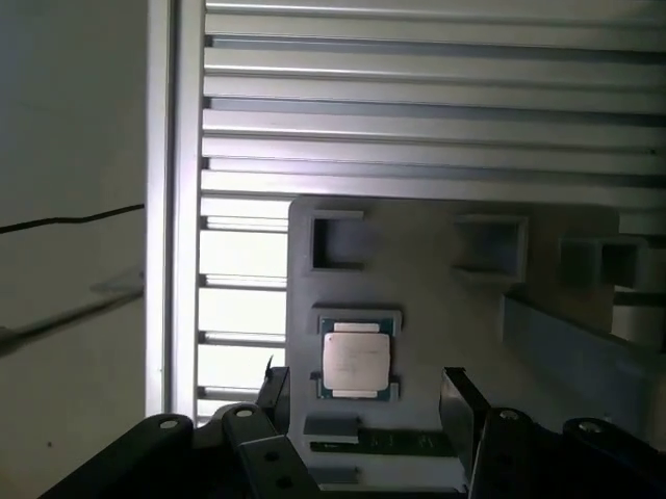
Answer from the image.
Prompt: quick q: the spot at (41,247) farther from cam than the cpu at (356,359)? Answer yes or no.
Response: yes

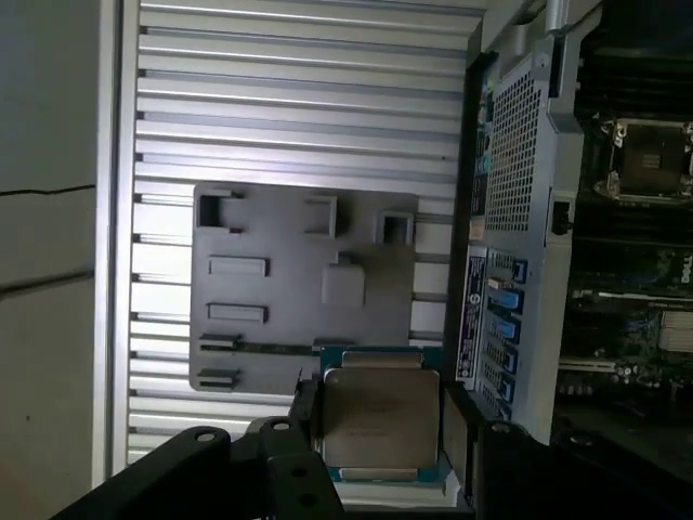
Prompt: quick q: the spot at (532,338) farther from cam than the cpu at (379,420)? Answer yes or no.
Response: yes

